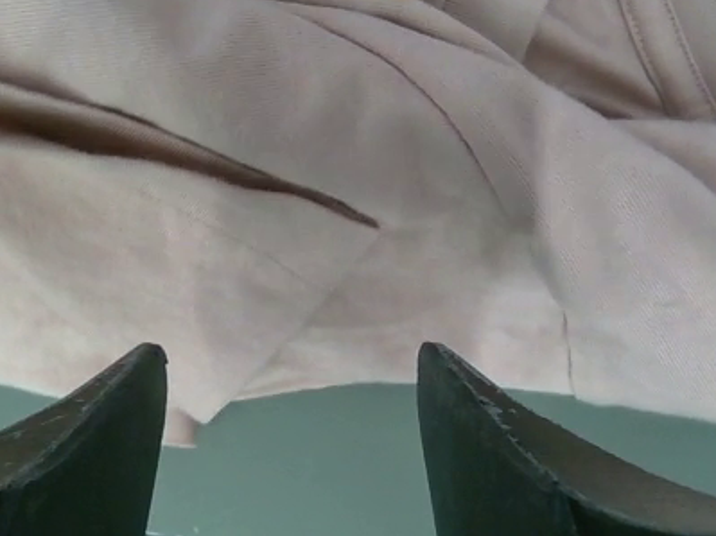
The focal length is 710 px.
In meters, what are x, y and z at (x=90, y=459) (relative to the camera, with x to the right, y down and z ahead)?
(-0.036, 0.026, 0.092)

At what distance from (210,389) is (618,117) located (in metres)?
0.13

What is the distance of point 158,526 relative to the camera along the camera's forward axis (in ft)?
0.81

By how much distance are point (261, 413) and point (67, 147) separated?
107 millimetres

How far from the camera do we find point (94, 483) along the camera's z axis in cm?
9.3

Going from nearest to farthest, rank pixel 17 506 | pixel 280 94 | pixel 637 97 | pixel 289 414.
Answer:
pixel 17 506 < pixel 280 94 < pixel 637 97 < pixel 289 414

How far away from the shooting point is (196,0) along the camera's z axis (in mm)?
135

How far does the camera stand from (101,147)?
0.15 meters

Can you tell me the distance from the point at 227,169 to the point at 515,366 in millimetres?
96

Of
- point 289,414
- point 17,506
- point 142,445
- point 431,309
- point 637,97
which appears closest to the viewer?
point 17,506

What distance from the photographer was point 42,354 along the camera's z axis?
0.648 feet

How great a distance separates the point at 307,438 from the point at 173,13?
0.14m

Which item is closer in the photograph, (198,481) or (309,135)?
(309,135)

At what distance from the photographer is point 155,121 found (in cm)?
14.1

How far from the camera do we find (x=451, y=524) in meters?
0.12

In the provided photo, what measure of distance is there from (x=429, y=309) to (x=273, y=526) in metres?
0.10

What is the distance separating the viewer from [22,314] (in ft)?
0.63

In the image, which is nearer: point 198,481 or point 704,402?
point 704,402

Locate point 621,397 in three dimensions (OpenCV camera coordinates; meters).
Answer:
(0.068, 0.033, 0.187)

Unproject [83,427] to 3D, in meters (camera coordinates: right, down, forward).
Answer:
(-0.038, 0.022, 0.094)

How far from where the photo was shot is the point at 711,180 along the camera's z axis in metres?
0.16

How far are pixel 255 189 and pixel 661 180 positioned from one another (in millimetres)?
90
